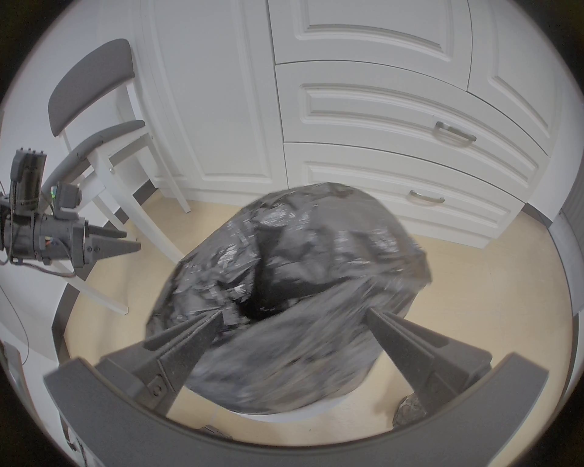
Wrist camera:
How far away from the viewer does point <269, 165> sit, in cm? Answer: Around 43.2 cm.
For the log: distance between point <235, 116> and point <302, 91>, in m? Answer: About 0.185 m.
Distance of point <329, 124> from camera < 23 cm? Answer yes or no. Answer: no
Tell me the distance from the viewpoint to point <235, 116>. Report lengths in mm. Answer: The depth is 337 mm.
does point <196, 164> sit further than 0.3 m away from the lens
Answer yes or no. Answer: yes
